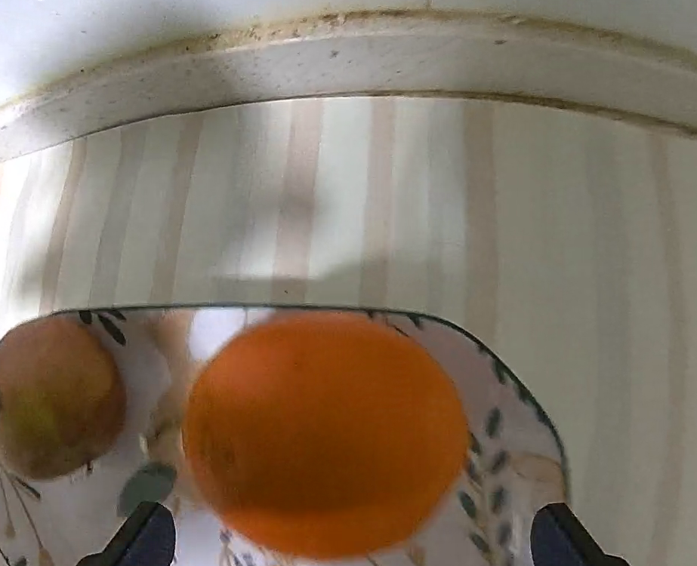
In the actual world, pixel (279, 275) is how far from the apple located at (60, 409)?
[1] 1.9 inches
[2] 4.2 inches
2

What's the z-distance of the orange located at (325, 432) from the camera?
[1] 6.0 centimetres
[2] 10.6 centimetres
2

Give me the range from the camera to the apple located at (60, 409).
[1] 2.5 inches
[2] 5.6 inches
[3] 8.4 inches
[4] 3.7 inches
2

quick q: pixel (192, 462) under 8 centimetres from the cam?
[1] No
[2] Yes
1

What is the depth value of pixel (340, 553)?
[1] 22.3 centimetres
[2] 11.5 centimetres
2

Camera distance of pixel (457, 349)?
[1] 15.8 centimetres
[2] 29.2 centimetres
1

